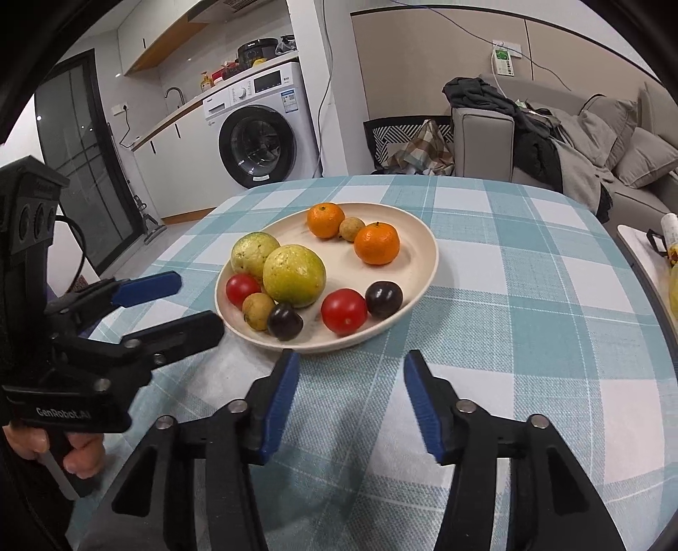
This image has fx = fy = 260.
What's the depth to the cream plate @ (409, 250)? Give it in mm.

The depth is 234 mm.

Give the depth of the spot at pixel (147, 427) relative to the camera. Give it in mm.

About 141 mm.

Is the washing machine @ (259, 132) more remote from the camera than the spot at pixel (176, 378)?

yes

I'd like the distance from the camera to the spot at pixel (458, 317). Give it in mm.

Close to 179 mm.

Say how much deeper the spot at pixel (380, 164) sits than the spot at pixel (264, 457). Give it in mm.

1427 mm, approximately.

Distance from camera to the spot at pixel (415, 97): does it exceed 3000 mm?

no

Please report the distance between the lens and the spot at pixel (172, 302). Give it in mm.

Close to 255 mm.

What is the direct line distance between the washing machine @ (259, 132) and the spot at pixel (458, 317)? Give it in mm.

Roughly 1557 mm.

